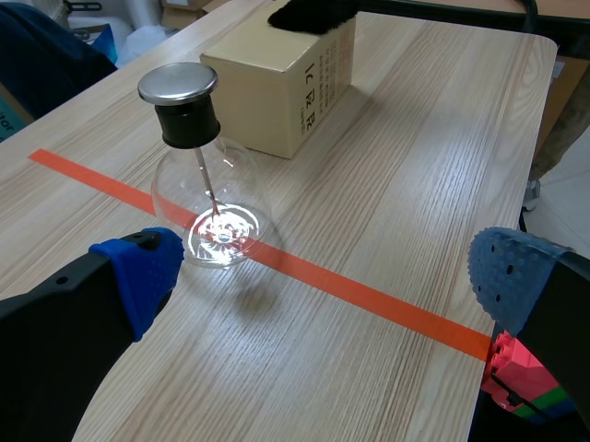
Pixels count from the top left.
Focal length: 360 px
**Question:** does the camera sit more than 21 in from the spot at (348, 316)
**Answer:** no

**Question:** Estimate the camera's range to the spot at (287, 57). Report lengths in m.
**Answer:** 0.340

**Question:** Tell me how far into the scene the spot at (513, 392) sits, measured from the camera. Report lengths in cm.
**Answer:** 24.5

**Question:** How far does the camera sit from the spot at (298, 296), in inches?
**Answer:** 11.7

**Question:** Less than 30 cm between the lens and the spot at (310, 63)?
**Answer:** no

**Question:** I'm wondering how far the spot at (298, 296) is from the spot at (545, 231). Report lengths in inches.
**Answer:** 44.5

